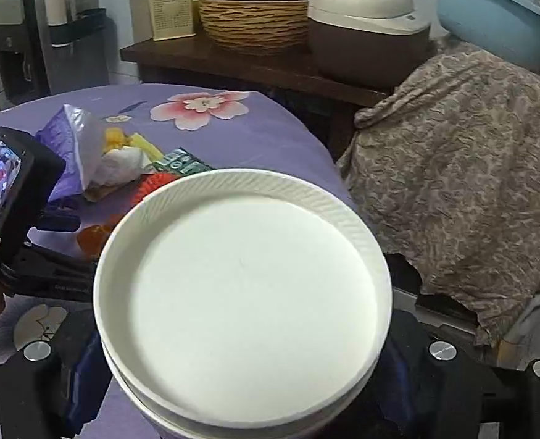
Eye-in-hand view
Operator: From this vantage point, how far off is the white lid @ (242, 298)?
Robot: About 0.079 m.
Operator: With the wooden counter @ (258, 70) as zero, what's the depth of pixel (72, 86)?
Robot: About 0.246 m.
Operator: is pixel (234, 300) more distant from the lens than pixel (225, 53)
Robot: No.
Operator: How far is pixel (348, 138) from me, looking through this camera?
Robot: About 0.848 m.
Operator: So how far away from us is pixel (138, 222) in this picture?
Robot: About 0.085 m.
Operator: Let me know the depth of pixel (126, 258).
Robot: About 0.080 m.
